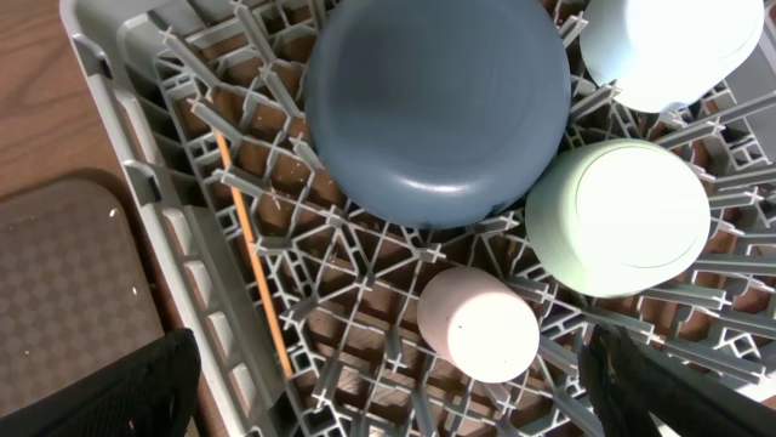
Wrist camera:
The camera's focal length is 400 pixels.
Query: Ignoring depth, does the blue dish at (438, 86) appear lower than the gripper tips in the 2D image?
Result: no
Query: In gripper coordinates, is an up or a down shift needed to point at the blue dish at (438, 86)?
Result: up
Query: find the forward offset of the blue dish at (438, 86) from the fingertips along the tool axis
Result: 19 cm
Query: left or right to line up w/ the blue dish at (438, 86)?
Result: right
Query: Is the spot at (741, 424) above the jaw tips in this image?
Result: no
